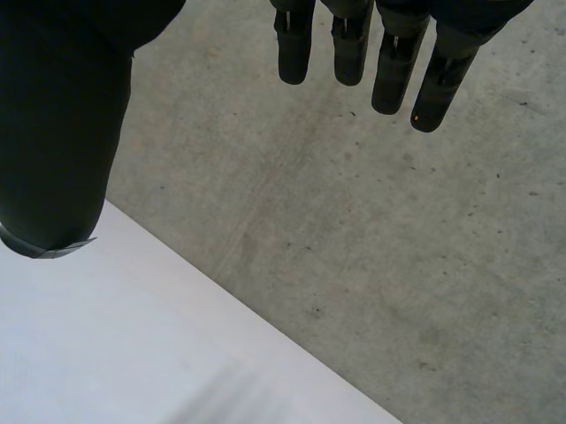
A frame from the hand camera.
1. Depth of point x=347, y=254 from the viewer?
Approximately 64.4 centimeters.
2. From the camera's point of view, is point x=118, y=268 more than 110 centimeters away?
No.
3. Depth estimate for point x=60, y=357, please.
Approximately 34.9 centimeters.
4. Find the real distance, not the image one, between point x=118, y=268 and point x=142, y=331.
Approximately 15.0 centimeters.
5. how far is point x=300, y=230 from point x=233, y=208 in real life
Approximately 14.8 centimeters.
